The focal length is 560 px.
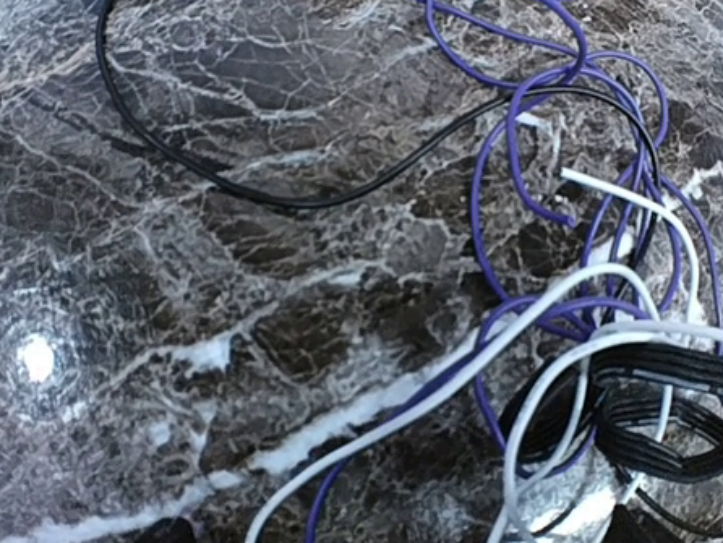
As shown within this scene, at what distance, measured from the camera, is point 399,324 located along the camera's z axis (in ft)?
0.384

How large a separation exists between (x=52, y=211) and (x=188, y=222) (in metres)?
0.031

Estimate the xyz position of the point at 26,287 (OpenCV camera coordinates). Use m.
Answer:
(-0.070, 0.004, 0.102)

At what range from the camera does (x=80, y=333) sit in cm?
10.3

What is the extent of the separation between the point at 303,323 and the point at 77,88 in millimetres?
75

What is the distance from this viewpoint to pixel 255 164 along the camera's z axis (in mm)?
117

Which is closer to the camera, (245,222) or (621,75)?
(245,222)

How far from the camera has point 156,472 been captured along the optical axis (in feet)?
0.333

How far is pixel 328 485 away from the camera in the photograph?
0.108 metres

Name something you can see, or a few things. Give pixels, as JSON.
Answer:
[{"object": "violet-looking cord", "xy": [509, 36]}, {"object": "single black cord", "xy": [211, 174]}, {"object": "white strand", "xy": [628, 337]}]

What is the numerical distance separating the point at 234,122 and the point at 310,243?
3.2cm

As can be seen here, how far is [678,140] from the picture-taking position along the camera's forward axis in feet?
0.472

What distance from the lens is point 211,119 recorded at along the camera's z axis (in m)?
0.117

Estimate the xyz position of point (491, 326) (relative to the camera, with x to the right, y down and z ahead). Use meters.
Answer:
(0.028, 0.012, 0.117)

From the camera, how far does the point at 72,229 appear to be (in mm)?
106

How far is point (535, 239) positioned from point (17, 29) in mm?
138

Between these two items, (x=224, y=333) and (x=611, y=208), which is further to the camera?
(x=611, y=208)

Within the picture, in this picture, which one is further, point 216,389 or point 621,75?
point 621,75
